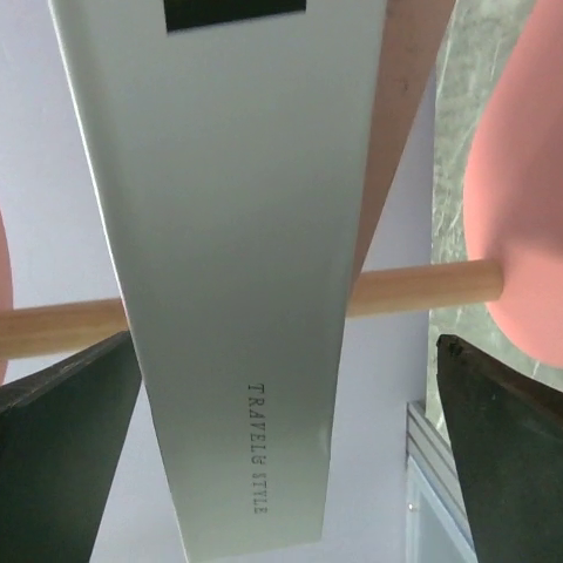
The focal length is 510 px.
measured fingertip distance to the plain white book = 8.8 centimetres.
